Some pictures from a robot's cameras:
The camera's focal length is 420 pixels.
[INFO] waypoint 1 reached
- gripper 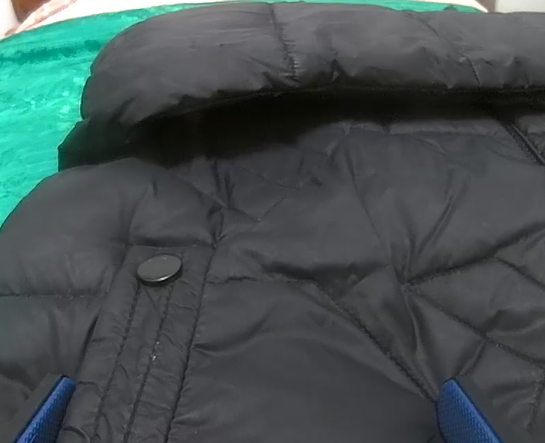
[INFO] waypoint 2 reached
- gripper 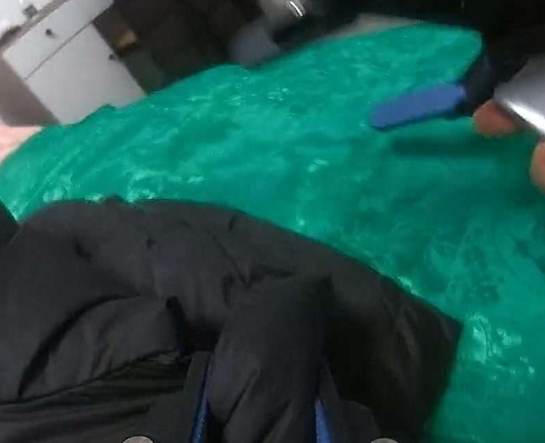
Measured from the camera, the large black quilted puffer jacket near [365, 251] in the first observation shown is 14 centimeters away.
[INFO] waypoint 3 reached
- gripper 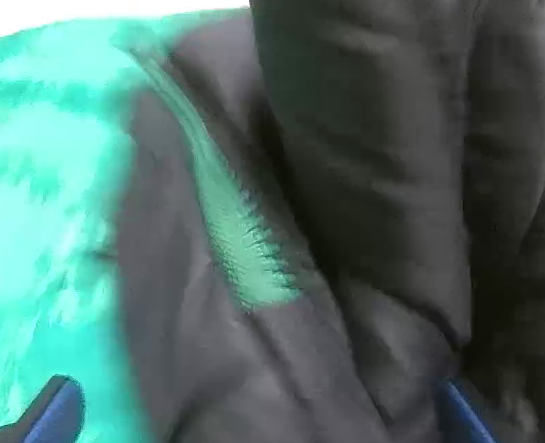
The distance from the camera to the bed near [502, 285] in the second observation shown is 21 centimeters.
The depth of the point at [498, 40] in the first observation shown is 23 centimeters.
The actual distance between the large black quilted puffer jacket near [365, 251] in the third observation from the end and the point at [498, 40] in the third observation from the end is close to 18 centimeters.
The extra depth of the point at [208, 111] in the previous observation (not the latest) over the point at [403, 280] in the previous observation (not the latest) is 23 centimeters.
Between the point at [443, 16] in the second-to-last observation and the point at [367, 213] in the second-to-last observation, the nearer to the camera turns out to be the point at [443, 16] in the second-to-last observation.
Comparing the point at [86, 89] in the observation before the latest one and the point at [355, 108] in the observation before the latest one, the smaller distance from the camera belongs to the point at [355, 108] in the observation before the latest one.
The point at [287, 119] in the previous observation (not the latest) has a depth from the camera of 40 centimeters.
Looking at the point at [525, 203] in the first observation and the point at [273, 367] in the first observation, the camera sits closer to the point at [273, 367] in the first observation.
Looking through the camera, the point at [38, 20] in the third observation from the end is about 141 centimeters away.
